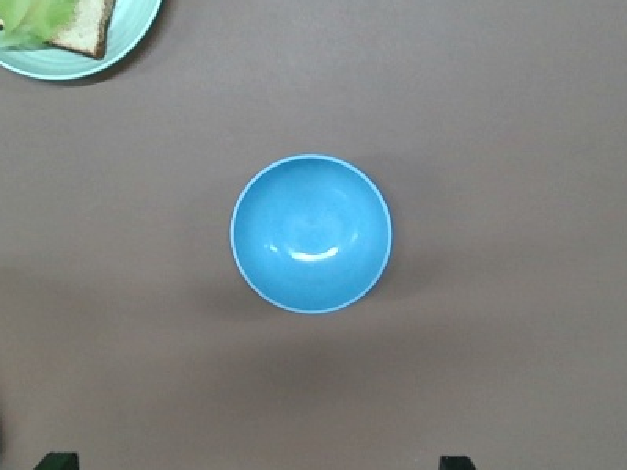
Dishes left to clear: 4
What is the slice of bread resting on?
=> The slice of bread is on the light green plate.
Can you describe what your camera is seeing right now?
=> I see a shiny blue bowl sitting on a plain grey-brown surface, with nothing in it. In the top left corner, part of a light green plate is visible, holding a slice of bread and something leafy and green. Two dark tips, likely my gripper's, show at the bottom edge.
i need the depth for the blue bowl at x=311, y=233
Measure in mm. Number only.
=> 547
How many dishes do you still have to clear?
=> I still have 4 dishes to clear.
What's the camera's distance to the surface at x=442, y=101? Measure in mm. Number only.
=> 543
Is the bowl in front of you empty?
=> Yes, the bowl is empty.
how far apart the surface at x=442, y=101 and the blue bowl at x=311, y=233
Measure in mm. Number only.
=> 165
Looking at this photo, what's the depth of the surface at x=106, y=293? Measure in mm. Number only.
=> 576
